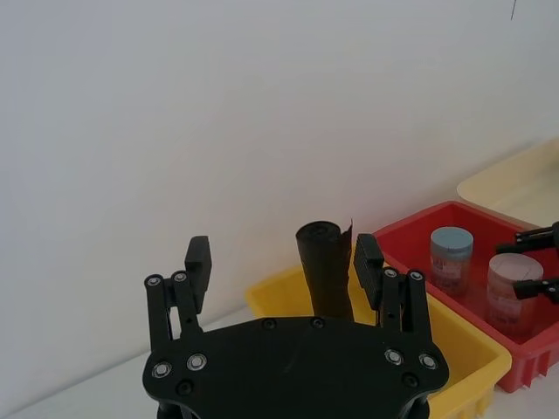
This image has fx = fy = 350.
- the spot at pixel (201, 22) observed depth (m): 0.338
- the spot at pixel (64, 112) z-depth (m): 0.316
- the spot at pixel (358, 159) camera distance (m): 0.492
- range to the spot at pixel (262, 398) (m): 0.098
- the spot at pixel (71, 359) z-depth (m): 0.401
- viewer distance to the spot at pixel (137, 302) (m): 0.416
